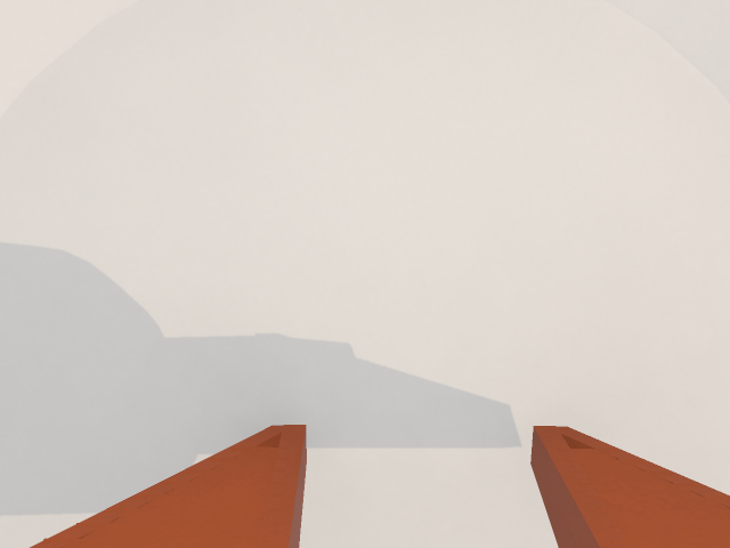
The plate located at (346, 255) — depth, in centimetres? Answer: I'd say 12.3 cm.
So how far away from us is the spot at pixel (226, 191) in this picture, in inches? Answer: Roughly 4.8 in.
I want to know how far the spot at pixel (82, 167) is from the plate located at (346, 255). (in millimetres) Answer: 41 mm
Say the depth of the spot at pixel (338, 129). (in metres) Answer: About 0.122 m from the camera.
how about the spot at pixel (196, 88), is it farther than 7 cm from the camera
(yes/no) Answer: Yes.
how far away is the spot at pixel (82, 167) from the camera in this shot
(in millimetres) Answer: Looks like 120 mm.
